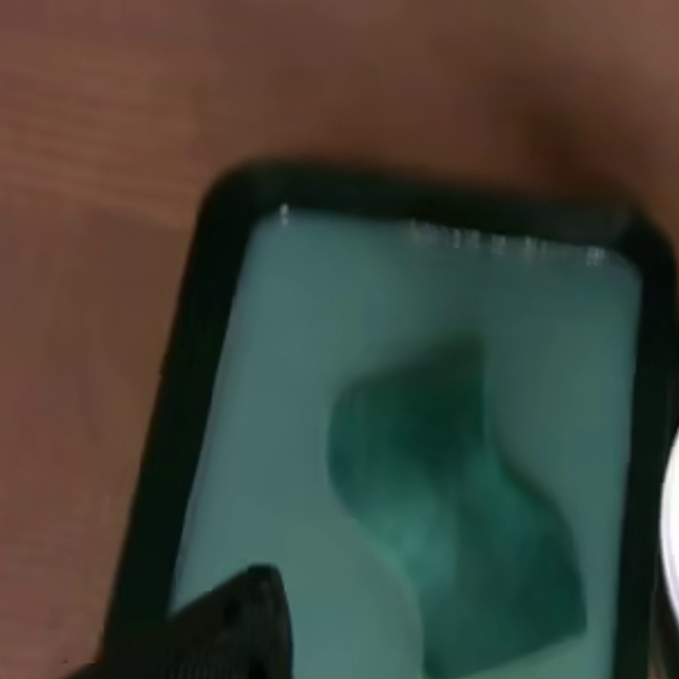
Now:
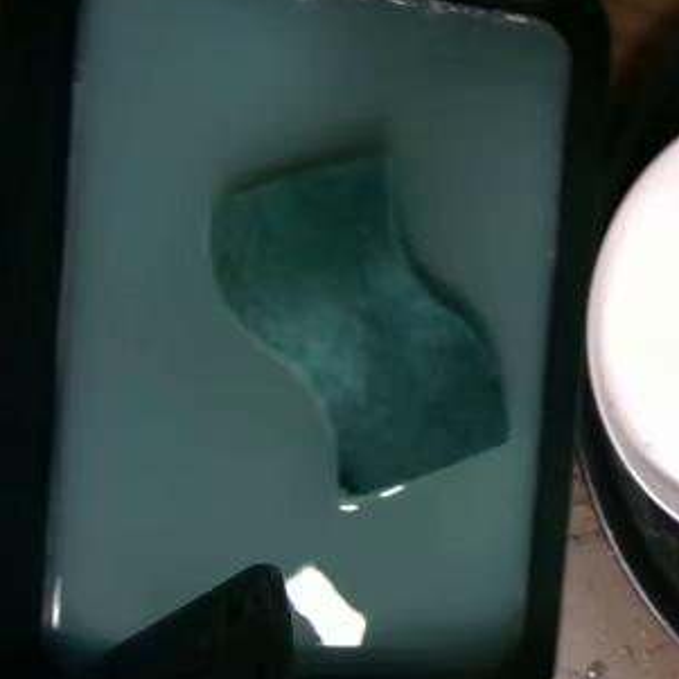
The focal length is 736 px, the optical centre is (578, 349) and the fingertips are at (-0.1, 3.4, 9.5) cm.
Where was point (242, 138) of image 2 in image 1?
[362, 347]
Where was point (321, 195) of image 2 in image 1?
[427, 393]
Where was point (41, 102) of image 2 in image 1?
[209, 317]
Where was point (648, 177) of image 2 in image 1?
out of view
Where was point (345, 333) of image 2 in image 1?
[439, 523]
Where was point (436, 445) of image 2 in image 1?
[517, 634]
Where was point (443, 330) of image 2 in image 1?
[526, 522]
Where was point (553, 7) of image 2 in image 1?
[628, 242]
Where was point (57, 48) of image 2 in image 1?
[227, 273]
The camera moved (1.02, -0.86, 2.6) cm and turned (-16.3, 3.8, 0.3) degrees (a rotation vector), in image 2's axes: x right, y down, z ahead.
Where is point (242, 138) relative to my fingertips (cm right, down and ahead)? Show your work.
In image 1: (362, 347)
Lens distortion: small
With the camera's turn undone = (362, 347) rotated by (16.3, -3.8, -0.3) degrees = (296, 130)
Shift in x = 296 - 242 = 54 px
Pixels from centre = 296 - 578 = -282 px
Depth = (focal length * move right - pixels from centre * move ahead) / shift = (736 * 1.02 - (-282) * 2.6) / 54 = (750.72 - (-733.2)) / 54 = 1483.92 / 54 = 27.5 cm
Right of the camera = (x - centre x) * depth / focal length = (242 - 578) * 27.5 / 736 = -12.6 cm
Down from the camera = (y - centre y) * depth / focal length = (138 - 349) * 27.5 / 736 = -7.9 cm
From the fingertips = (right, down, depth) - fingertips = (-12.6, -7.9, 27.5) - (-0.1, 3.4, 9.5) = (-12.5, -11.3, 18.0) cm
Between the fingers? no
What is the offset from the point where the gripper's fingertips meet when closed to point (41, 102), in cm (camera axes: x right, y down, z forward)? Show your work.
In image 1: (209, 317)
Lens distortion: small
With the camera's turn undone = (209, 317) rotated by (16.3, -3.8, -0.3) degrees = (122, 95)
Shift in x = 122 - 41 = 81 px
Pixels from centre = 122 - 578 = -456 px
Depth = (focal length * move right - pixels from centre * move ahead) / shift = (736 * 1.02 - (-456) * 2.6) / 81 = (750.72 - (-1185.6)) / 81 = 1936.32 / 81 = 23.9 cm
Right of the camera ~ -17.7 cm
Down from the camera ~ -8.2 cm
From the fingertips = (right, down, depth) - fingertips = (-17.7, -8.2, 23.9) - (-0.1, 3.4, 9.5) = (-17.6, -11.6, 14.4) cm
Between the fingers? no
